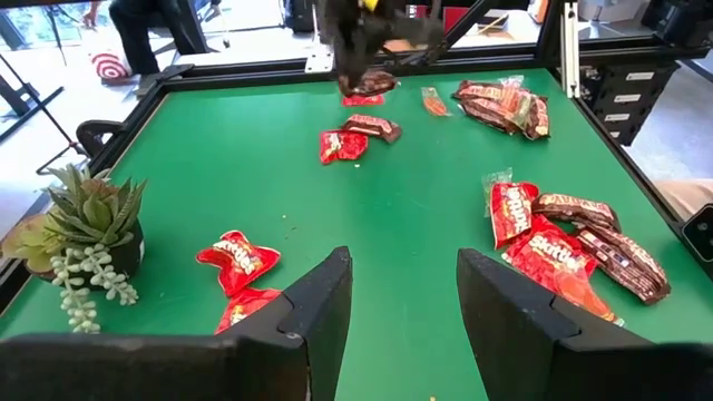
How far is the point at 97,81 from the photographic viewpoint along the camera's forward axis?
8.618 feet

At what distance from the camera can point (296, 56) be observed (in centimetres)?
73.3

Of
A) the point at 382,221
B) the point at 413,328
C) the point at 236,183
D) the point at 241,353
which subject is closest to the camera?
the point at 241,353

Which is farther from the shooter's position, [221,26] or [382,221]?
[221,26]

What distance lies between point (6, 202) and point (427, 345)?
2379 mm

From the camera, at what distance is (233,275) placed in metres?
0.367

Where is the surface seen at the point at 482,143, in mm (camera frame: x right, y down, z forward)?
(176, -87, 514)

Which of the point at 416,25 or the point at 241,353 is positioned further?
the point at 416,25

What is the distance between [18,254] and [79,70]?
128.76 inches

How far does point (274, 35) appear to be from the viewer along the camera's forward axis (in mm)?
2917

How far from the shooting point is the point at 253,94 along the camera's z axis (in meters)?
0.659

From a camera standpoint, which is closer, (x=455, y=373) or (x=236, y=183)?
(x=455, y=373)

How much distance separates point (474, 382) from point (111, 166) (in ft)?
1.836

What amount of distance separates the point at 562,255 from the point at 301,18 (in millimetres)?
2951

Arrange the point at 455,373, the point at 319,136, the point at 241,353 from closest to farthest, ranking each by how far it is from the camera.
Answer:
the point at 241,353 < the point at 455,373 < the point at 319,136

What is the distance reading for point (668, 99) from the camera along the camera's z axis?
2.017 metres

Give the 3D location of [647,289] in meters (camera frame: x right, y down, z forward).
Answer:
(0.264, 0.078, 0.327)

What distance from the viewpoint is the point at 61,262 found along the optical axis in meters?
0.327

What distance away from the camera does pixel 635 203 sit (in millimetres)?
416

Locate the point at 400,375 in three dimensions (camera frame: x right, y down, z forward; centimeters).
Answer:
(3.4, 14.5, 30.2)

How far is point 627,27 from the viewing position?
2333mm

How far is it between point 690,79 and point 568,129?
243.0cm

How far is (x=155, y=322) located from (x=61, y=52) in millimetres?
3571
